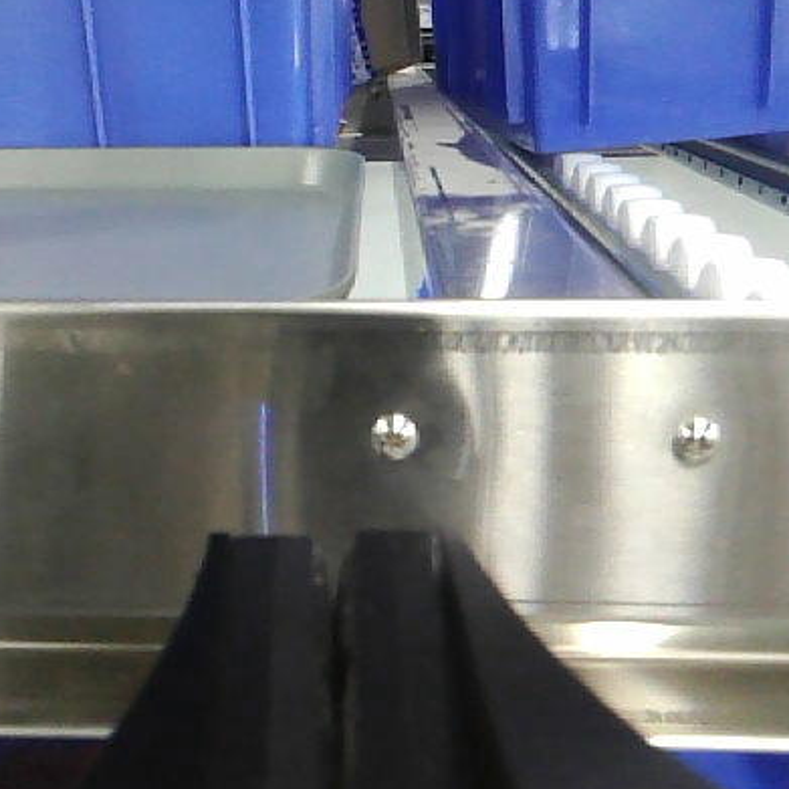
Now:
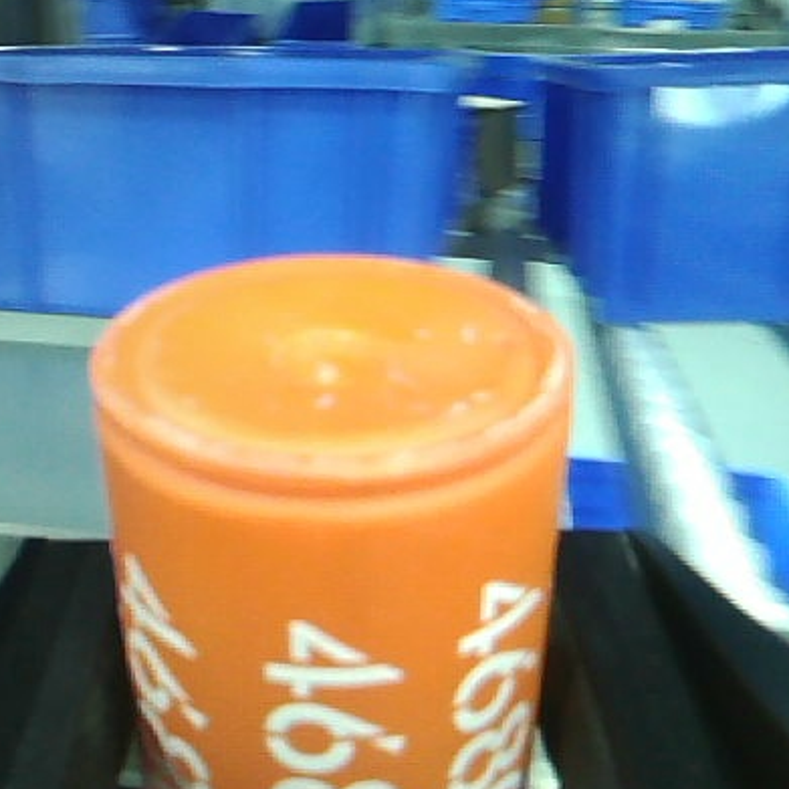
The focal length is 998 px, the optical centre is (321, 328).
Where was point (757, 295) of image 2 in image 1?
[713, 105]
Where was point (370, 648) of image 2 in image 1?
moved
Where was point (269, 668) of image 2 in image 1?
moved
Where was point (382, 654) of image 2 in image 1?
moved
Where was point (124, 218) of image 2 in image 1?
out of view
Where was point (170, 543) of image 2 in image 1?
moved
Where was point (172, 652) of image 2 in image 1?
moved
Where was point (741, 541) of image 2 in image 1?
out of view
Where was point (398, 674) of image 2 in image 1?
moved
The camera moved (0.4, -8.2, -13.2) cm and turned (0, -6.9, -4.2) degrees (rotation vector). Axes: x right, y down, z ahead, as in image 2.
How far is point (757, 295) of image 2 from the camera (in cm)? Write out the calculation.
Match in image 1: (713, 105)
Lens distortion: small
Corrected for the turn = (713, 105) rotated by (0, 6.9, 4.2) degrees = (876, 128)
Shift in y = 128 - 295 = -167 px
Pixels from centre = 128 - 328 = -200 px
Depth = (focal length * move down - pixels from centre * move ahead) / shift = (998 * (-8.2) - (-200) * (-13.2)) / (-167) = (-8183.6 - 2640) / (-167) = -10823.6 / (-167) = 64.8 cm
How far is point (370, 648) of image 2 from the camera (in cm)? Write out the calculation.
Match in image 1: it moved, so can't triangulate
Depth: about 8.2 cm
